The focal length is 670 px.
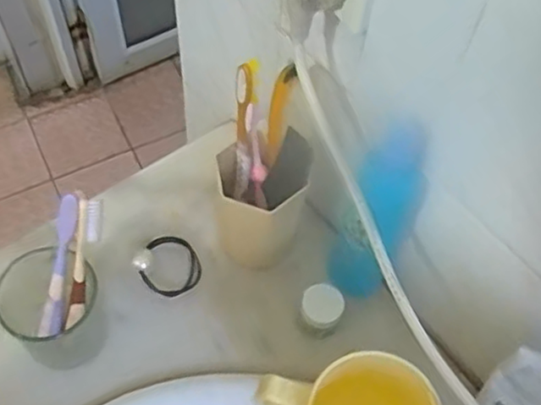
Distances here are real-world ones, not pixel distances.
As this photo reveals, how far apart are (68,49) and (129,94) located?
0.595 feet

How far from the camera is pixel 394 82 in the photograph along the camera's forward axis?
43.4 centimetres

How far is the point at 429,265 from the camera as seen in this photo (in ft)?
1.644

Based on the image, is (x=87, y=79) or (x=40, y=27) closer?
(x=40, y=27)

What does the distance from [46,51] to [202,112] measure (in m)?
1.032

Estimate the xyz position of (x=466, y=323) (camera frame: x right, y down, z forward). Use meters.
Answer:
(0.144, 0.089, 0.492)

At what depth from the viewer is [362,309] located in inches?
21.98

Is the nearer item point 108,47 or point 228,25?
point 228,25

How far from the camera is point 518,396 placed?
460mm

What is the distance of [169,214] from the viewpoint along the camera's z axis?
61.8 centimetres

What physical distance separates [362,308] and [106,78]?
1275 millimetres

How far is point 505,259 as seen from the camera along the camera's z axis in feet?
1.411

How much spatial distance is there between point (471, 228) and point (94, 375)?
12.29 inches

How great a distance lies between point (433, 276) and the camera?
19.84 inches

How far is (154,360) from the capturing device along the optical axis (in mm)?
539

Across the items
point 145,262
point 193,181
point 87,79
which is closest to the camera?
point 145,262

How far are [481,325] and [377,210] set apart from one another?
111 mm

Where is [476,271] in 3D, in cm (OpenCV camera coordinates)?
(14.2, 4.8, 46.0)

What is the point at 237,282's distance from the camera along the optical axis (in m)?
0.594

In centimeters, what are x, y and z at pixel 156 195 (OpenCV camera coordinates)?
(-10.9, -0.7, 63.5)

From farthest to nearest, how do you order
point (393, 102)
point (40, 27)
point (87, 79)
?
1. point (87, 79)
2. point (40, 27)
3. point (393, 102)

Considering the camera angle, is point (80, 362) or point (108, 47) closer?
point (80, 362)

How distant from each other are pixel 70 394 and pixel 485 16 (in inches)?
16.06
